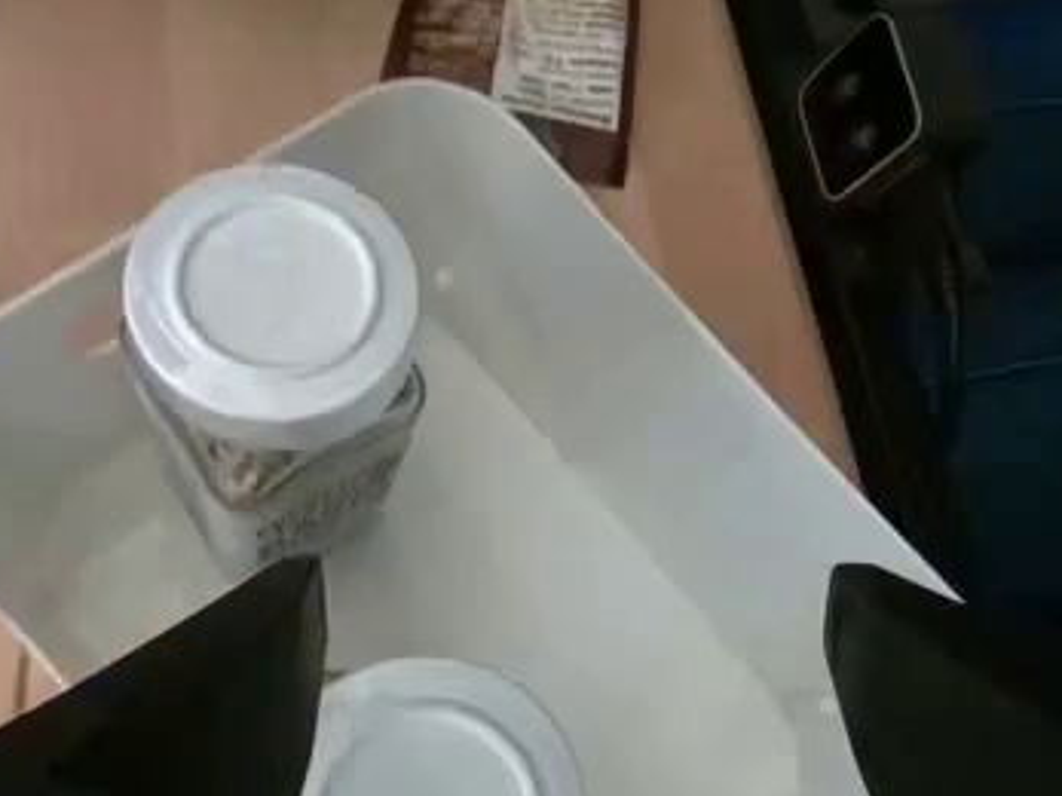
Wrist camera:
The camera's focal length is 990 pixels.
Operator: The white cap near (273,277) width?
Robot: About 4.4 centimetres across.
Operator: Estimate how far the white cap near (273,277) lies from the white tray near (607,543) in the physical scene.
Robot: 14.6 centimetres or so.
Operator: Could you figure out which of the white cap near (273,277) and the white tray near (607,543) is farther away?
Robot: The white tray is further away.
